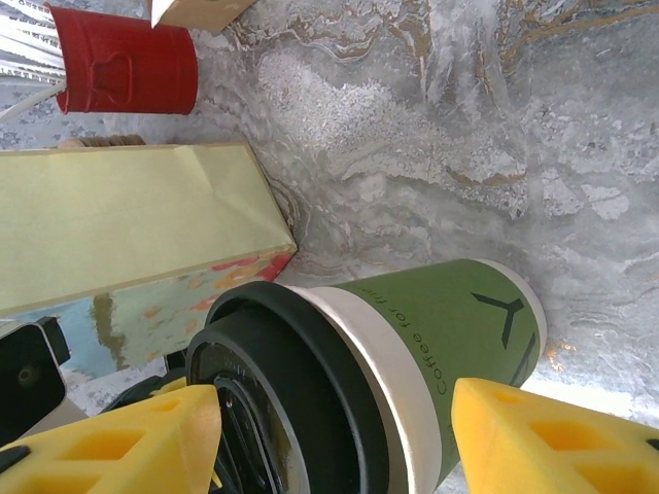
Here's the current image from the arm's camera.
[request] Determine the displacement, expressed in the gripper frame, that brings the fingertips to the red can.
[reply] left 184mm / up 67mm / forward 326mm
